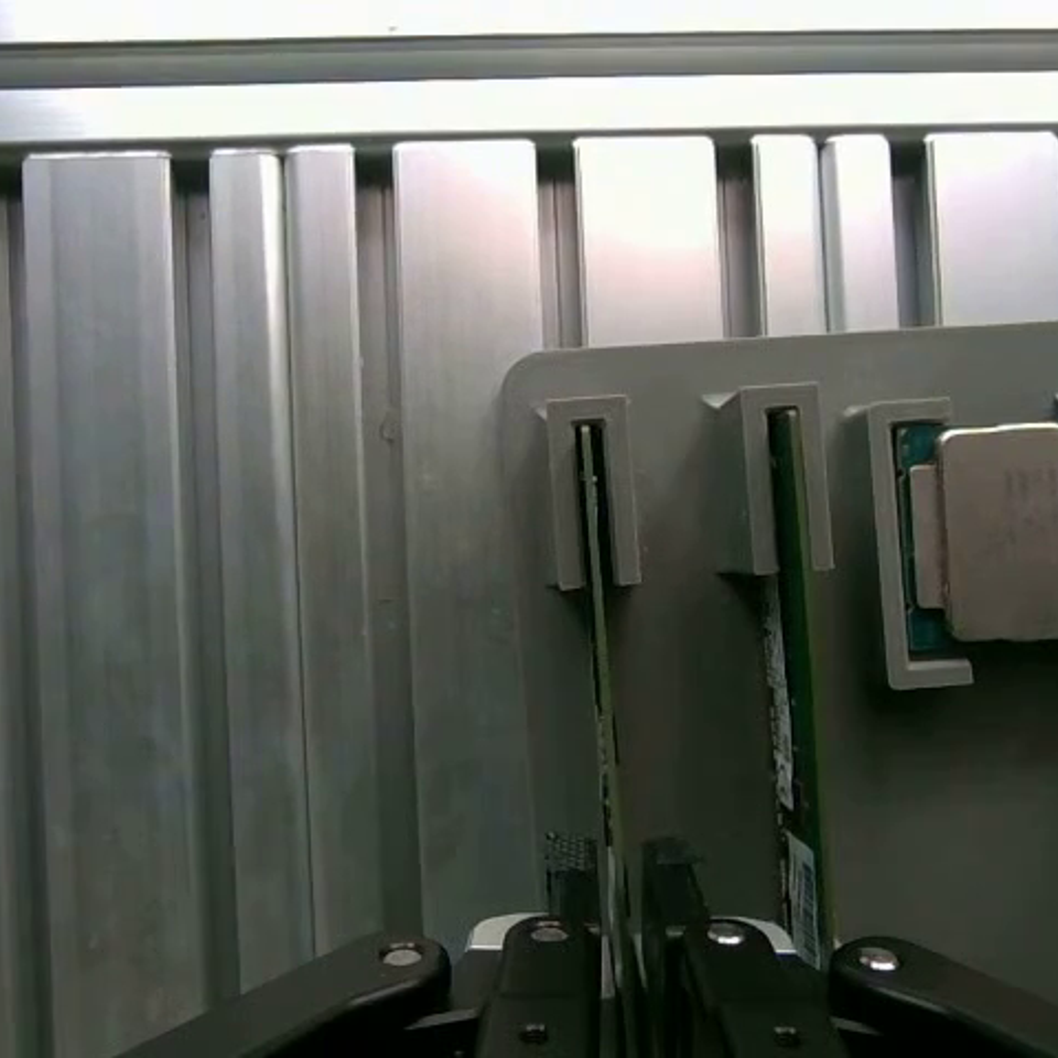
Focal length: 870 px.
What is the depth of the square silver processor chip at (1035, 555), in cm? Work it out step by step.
Physical size ~ 4.3 cm
Edge pixels: (1029, 424), (1040, 637)
Size in pixels = sqrt((1040 - 1029)**2 + (637 - 424)**2) = 213 px
Depth = focal length * physical size / size in pixels = 870 * 4.3 / 213 = 17.6 cm
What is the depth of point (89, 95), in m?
0.186
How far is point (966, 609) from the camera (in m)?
0.171
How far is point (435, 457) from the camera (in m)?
0.187
